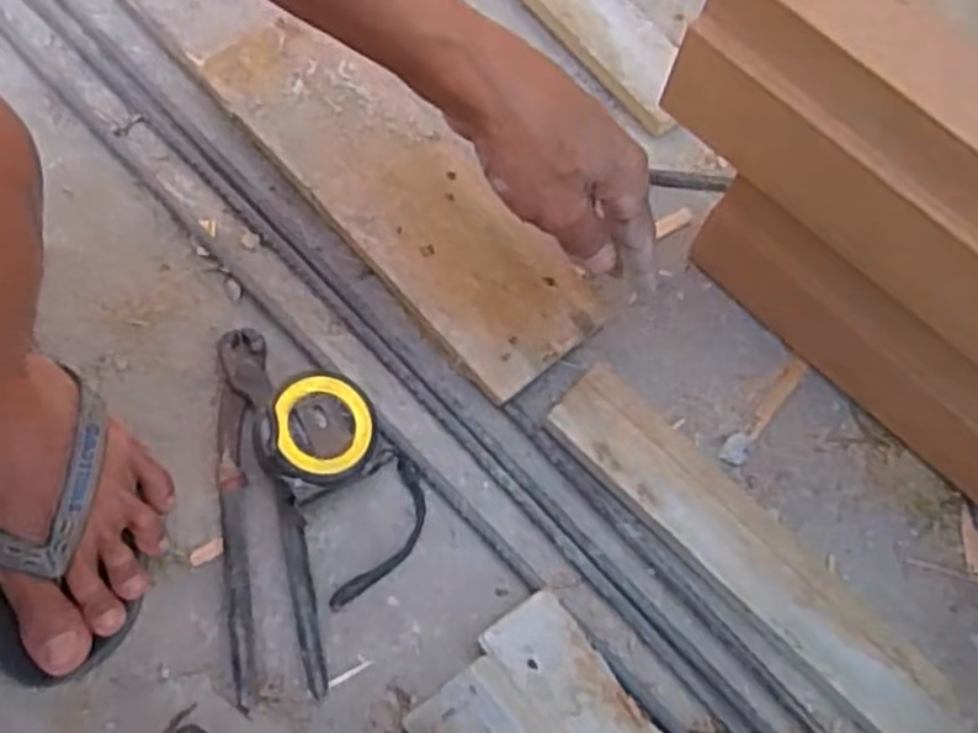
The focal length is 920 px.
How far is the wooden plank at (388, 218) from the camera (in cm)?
59.8
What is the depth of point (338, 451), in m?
0.514
